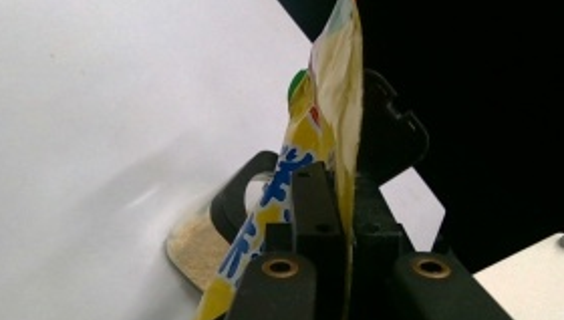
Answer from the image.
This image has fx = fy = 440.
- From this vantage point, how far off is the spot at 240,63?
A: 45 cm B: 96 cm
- A
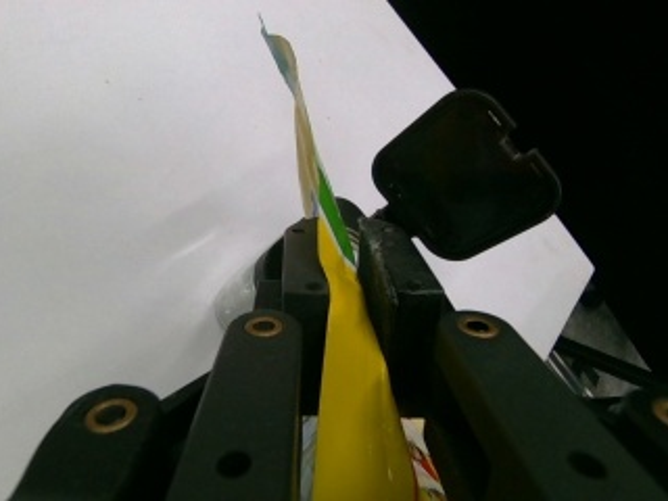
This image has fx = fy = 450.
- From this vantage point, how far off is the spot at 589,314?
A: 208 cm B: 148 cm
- B
